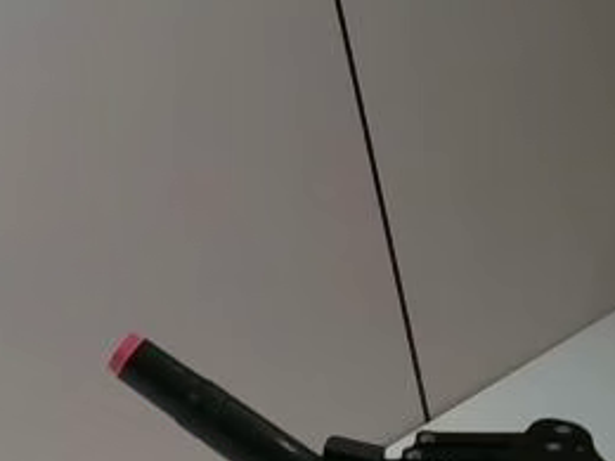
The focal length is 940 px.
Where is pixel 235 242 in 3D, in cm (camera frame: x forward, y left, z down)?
(52.7, 4.2, 0.7)

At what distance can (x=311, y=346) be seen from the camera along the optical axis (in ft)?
1.871

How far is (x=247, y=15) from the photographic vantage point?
50.9 cm

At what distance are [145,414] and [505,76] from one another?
0.318 metres

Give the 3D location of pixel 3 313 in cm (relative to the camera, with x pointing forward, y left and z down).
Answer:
(45.5, 15.3, 4.2)

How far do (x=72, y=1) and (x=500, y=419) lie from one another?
14.97 inches

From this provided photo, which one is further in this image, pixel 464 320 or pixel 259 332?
pixel 464 320

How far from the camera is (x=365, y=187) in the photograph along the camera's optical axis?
575mm

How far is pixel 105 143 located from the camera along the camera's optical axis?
47.3 cm

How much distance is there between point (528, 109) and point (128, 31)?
0.293 meters

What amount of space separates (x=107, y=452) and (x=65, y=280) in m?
0.102

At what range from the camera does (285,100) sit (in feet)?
1.742

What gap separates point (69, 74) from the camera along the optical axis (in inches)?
17.96

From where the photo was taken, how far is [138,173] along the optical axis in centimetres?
48.6

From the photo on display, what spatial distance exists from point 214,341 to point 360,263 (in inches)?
4.30

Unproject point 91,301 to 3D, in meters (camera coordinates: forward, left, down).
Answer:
(0.482, 0.114, 0.037)

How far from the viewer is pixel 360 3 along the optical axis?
550 millimetres

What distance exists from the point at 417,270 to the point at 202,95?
0.194 metres

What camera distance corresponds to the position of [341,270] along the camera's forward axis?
22.61 inches
